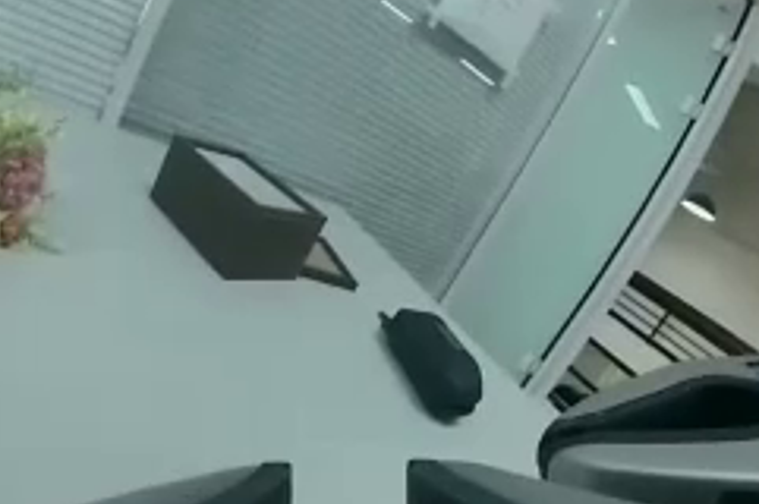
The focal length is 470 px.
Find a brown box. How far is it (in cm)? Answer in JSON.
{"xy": [250, 237], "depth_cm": 51.7}
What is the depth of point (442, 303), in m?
1.542
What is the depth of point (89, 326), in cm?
34.1
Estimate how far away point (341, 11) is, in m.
0.962
